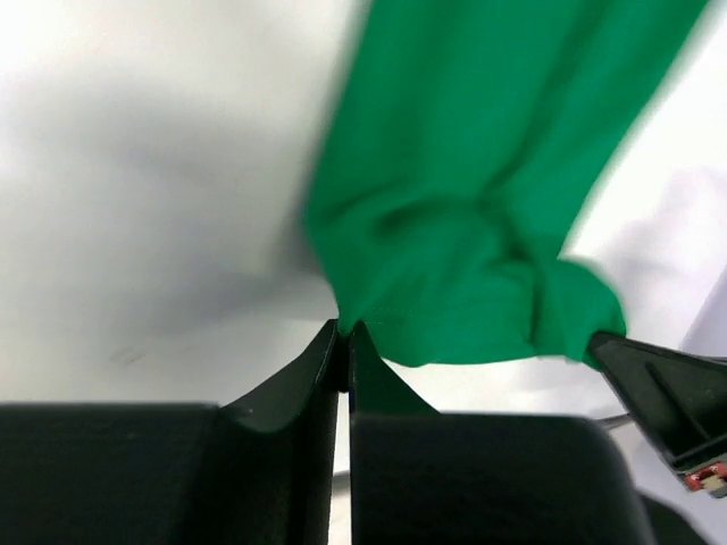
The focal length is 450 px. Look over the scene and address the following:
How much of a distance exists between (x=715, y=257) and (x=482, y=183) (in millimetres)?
465

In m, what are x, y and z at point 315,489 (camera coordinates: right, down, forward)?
(-0.007, 0.034, 0.069)

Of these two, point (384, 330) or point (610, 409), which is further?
point (610, 409)

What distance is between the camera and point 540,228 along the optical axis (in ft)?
0.84

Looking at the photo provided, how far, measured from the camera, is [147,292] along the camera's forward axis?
166 mm

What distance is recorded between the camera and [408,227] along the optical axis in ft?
0.66

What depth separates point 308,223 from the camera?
0.607 feet

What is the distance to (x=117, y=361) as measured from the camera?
0.560 feet

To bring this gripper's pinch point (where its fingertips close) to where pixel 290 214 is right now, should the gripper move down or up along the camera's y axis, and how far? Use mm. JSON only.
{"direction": "up", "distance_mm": 43}

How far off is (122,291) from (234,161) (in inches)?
2.46

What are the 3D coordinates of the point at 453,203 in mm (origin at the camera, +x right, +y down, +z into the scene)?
(44, -34, 214)

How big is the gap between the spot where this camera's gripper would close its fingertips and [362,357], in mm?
41

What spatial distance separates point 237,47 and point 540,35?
0.447ft

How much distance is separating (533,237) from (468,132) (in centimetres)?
8.4

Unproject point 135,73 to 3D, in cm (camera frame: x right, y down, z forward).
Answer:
(-7.0, -6.2, 13.5)

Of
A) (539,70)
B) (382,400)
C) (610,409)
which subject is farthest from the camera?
(610,409)

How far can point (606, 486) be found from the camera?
31mm

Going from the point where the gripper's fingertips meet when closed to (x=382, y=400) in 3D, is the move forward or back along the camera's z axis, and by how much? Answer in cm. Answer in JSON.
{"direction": "back", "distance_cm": 6.7}

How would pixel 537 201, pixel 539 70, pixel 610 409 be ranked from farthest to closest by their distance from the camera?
pixel 610 409 → pixel 537 201 → pixel 539 70

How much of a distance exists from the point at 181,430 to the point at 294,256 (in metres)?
0.16

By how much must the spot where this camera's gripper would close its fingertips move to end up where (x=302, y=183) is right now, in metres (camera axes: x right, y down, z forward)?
(-0.018, -0.055, 0.033)

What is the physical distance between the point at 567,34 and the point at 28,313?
251mm

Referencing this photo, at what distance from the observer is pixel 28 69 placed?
122 mm

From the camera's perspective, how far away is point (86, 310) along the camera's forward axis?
15.6cm

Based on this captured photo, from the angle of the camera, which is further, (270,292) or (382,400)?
(270,292)

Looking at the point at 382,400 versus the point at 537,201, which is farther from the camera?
the point at 537,201

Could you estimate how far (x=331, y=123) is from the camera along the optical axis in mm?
176
